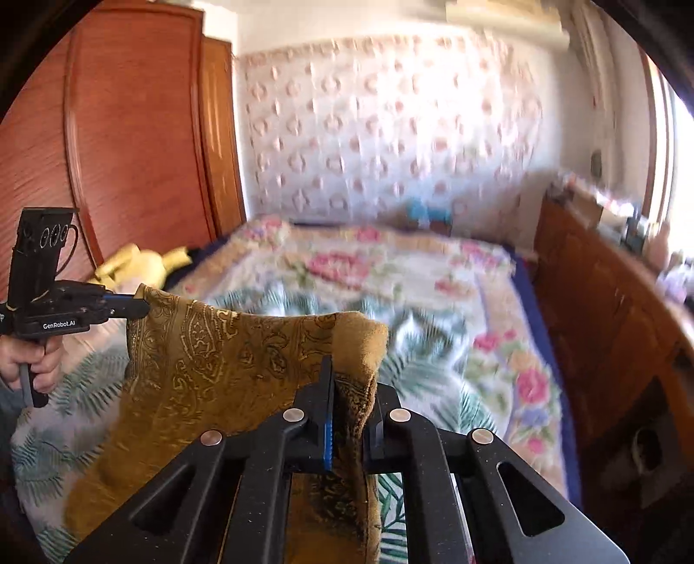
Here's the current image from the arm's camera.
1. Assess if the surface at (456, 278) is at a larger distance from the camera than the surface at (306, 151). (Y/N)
N
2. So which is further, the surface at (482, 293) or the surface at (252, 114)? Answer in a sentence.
Comparing the surface at (482, 293) with the surface at (252, 114), the object at greater depth is the surface at (252, 114).
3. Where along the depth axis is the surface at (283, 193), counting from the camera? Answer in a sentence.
The distance between the lens and the surface at (283, 193) is 2.13 m.
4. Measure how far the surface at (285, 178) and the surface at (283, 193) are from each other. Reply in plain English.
Straight-line distance, the surface at (285, 178) to the surface at (283, 193): 0.13 m.
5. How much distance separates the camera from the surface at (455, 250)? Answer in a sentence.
The range from the camera to the surface at (455, 250) is 1.25 m.
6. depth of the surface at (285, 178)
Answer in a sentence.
Judging by eye, the surface at (285, 178) is 2.05 m from the camera.
